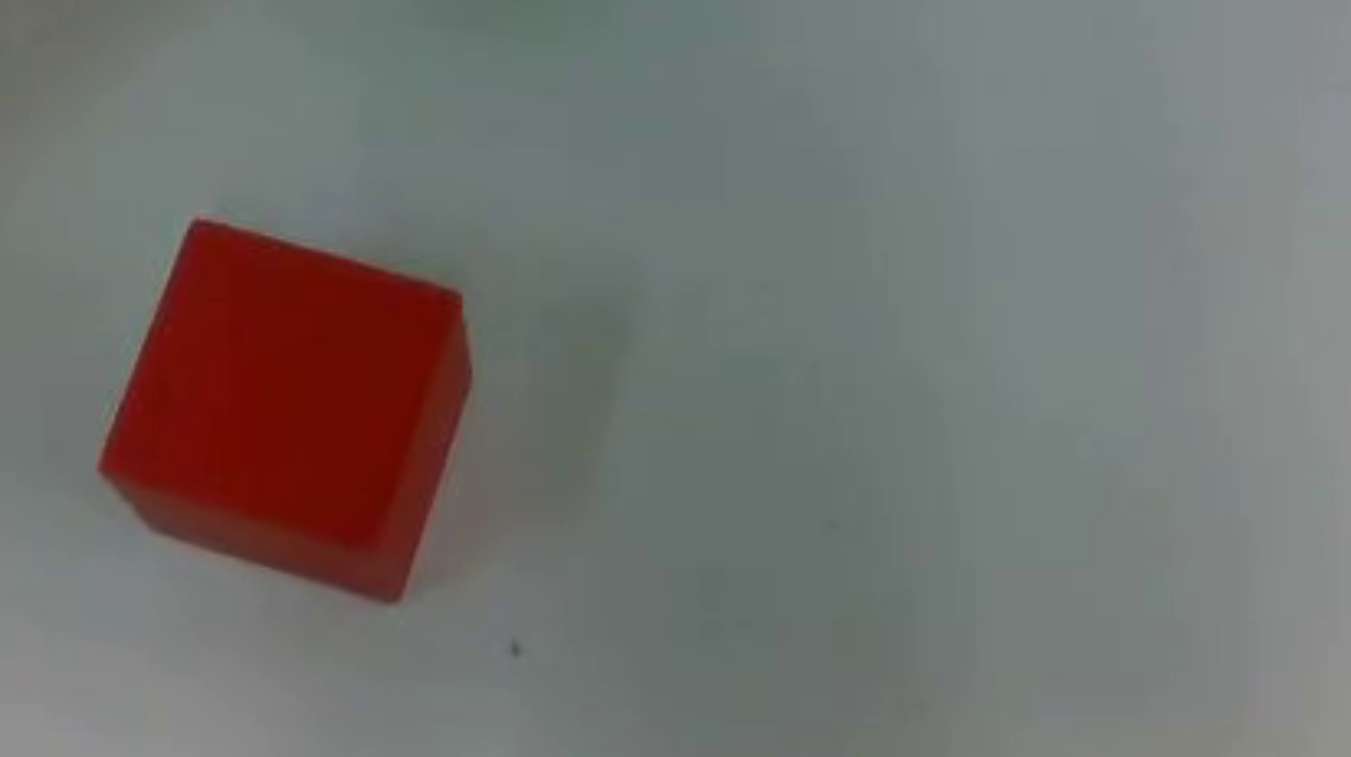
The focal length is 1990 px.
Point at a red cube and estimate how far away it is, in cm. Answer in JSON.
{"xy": [286, 424], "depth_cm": 33.6}
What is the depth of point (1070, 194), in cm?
39.9
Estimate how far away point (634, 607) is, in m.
0.375
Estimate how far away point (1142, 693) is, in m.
0.369
